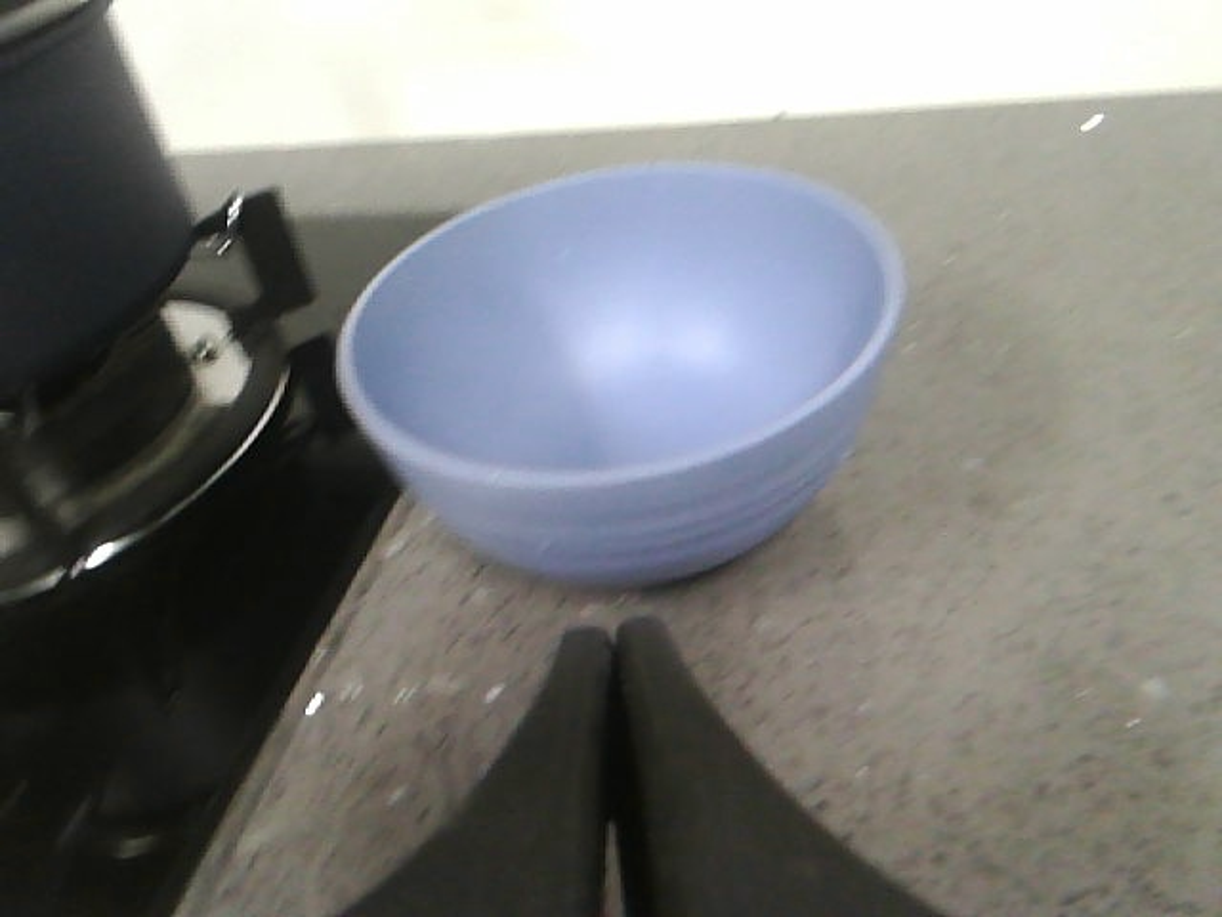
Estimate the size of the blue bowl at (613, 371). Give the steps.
Real size ~ 13.0 cm
Edge pixels: (338, 375), (875, 375)
Apparent size = 875 - 338 = 537 px
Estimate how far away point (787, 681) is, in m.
0.236
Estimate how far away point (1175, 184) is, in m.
0.394
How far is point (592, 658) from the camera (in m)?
0.102
